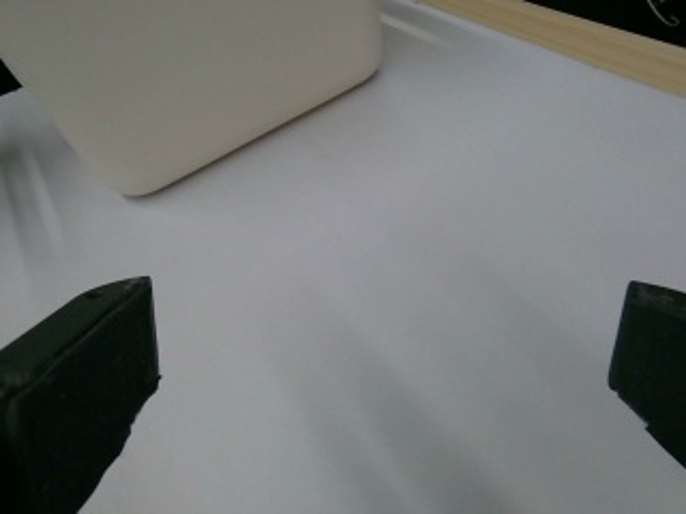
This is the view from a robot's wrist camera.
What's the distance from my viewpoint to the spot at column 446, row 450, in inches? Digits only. 7.6
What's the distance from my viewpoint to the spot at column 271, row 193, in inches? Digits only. 12.5
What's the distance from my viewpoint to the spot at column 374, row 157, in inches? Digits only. 12.7
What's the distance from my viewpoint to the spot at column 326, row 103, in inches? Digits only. 14.8
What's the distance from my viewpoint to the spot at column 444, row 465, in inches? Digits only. 7.5
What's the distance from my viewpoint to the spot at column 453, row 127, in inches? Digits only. 13.0
